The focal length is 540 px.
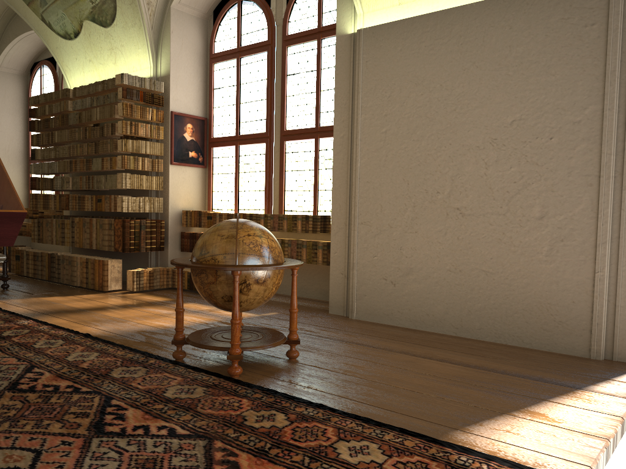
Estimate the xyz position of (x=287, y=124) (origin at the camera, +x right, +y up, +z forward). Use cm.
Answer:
(-46, 213, 954)

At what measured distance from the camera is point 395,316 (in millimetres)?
7173

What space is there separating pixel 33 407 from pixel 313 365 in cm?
241

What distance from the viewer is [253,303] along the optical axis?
5.05 meters

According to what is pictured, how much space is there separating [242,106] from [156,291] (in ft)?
12.4

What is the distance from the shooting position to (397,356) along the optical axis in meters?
5.59

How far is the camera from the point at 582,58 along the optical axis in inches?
223

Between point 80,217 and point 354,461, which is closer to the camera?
point 354,461

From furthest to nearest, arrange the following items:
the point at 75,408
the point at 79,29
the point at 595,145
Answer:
the point at 79,29 → the point at 595,145 → the point at 75,408

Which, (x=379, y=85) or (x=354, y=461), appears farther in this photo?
(x=379, y=85)

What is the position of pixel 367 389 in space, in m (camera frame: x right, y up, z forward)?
(0.45, -1.20, 4.52)

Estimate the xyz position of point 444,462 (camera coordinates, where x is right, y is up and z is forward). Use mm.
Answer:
(767, -1266, 3154)

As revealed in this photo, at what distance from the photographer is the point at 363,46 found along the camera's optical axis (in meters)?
7.36

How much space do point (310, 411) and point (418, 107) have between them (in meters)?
4.40

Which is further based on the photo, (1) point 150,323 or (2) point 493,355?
(1) point 150,323

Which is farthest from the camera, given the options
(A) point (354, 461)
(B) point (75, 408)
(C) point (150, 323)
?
(C) point (150, 323)

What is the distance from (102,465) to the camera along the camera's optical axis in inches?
119

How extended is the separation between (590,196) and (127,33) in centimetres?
872

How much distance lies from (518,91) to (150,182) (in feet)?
21.5

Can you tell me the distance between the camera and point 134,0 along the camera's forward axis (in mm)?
9764

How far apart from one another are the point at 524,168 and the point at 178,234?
6.68m

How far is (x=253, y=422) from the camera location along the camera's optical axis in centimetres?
368

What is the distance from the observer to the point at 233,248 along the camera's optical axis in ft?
16.0
